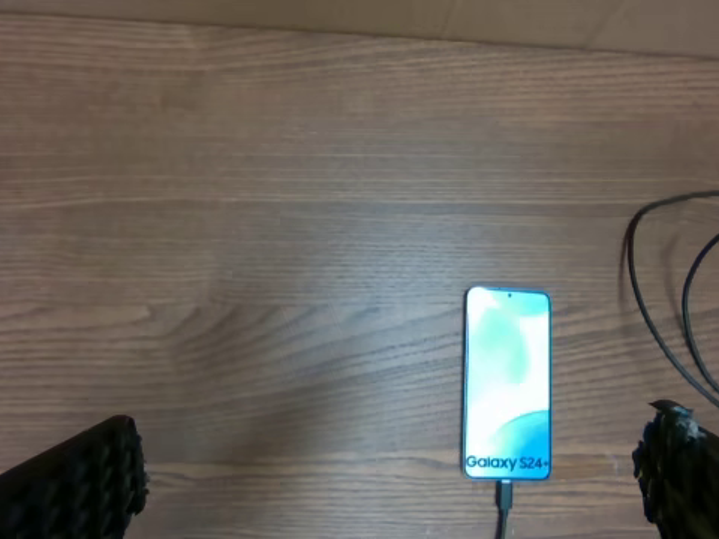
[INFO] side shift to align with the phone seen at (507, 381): 4.3 inches right.
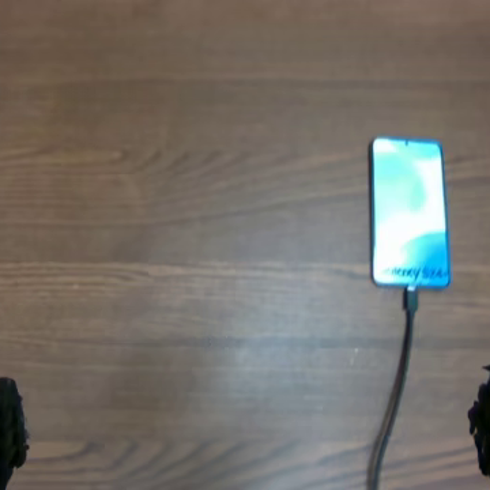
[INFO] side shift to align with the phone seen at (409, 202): 6.9 inches right.
